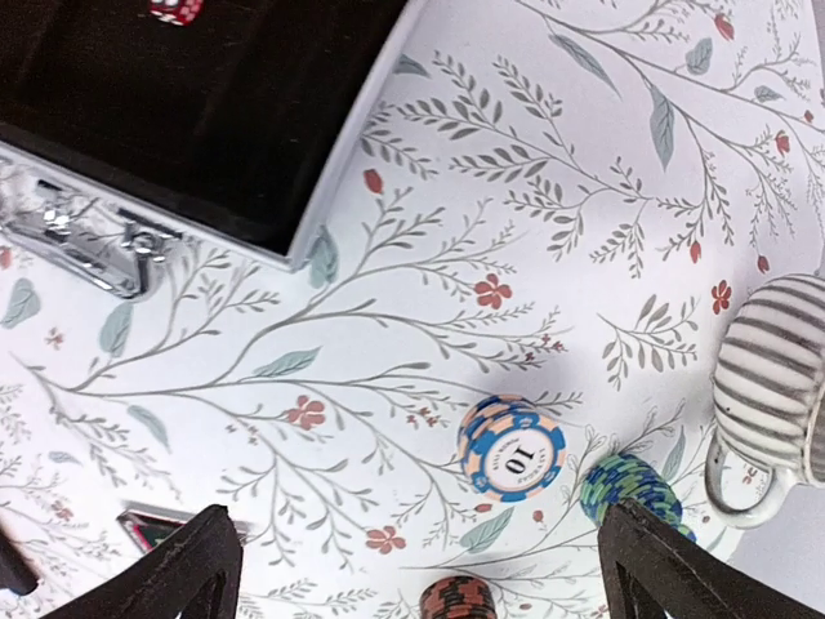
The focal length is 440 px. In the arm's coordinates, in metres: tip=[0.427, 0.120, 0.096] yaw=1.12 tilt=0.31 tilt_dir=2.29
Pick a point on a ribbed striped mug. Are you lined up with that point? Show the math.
Ribbed striped mug: at (768, 377)
Where the gripper would land: (393, 403)
Gap right in the picture ~ 0.153 m
Gap up in the picture ~ 0.011 m
Picture right, in the arm's axes = (cos(yaw), sin(yaw)) = (cos(1.12), sin(1.12)) = (0.436, 0.900)
Picture up, in the arm's axes = (-sin(yaw), cos(yaw)) = (-0.900, 0.436)
Move = gap right * picture right + gap up * picture up = 0.153 * (0.436, 0.900) + 0.011 * (-0.900, 0.436) = (0.057, 0.142) m
New position = tip + move = (0.427, 0.120) + (0.057, 0.142) = (0.484, 0.262) m
Length of the move = sqrt(0.057**2 + 0.142**2) = 0.153 m
Lined up (within 0.02 m)? 0.153 >= 0.02, so no
